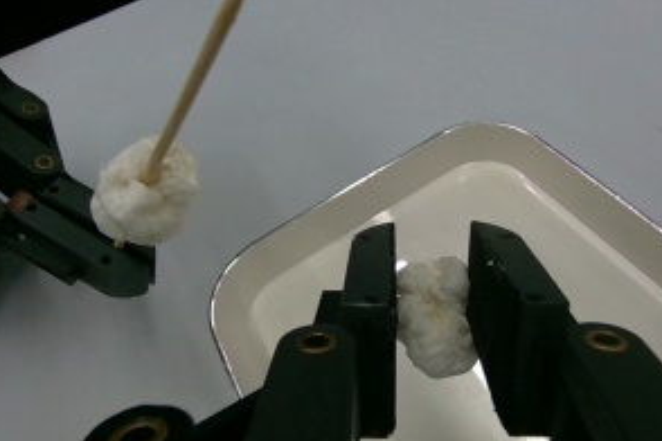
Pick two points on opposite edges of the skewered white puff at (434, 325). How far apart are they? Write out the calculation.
True span ~ 2.2 cm
Edge pixels: (428, 261), (440, 377)
Span in the image = sqrt((440 - 428)**2 + (377 - 261)**2) = 117 px
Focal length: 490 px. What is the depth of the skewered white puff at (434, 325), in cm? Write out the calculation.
Depth = focal length * true span / span in the image = 490 * 2.2 / 117 = 9.2 cm
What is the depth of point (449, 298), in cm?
9.2
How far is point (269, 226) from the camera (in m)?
0.228
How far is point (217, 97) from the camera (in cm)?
30.3
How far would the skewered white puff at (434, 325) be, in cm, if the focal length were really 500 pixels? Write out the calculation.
Depth = focal length * true span / span in the image = 500 * 2.2 / 117 = 9.4 cm
